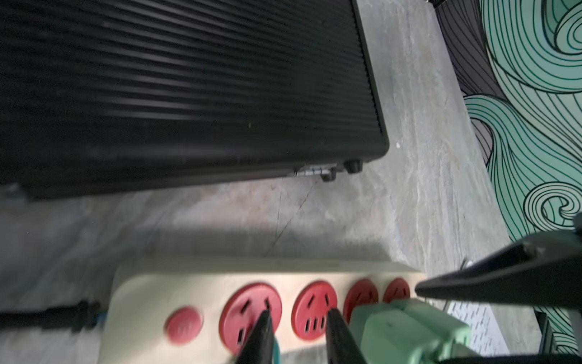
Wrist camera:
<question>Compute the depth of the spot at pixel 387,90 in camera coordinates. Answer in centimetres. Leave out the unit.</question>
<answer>33.6</answer>
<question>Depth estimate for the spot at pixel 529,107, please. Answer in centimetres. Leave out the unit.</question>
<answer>48.0</answer>
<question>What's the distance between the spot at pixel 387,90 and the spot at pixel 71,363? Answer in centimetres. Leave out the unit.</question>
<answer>38.3</answer>
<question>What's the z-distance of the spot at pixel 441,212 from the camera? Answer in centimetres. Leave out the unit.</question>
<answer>35.4</answer>
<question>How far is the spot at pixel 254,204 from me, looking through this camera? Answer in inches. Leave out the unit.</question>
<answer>7.4</answer>
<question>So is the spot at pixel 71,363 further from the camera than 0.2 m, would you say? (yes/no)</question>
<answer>no</answer>
